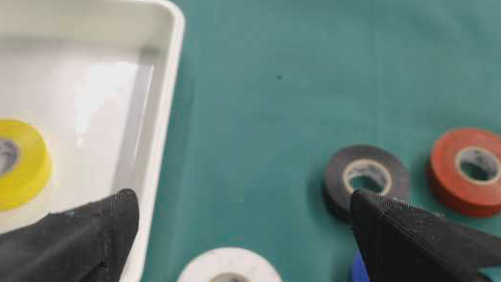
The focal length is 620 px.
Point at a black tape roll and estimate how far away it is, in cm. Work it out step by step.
Pixel: (378, 170)
Endpoints: (325, 191), (402, 164)
Size in pixels = √((402 - 325)² + (191 - 164)²) = 82 px
Physical size ≈ 6.6 cm
Distance from the camera = focal length · physical size / size in pixels = 620 · 6.6 / 82 = 49.9 cm
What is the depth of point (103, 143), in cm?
50.3
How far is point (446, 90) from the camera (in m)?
0.549
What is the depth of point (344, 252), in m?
0.458
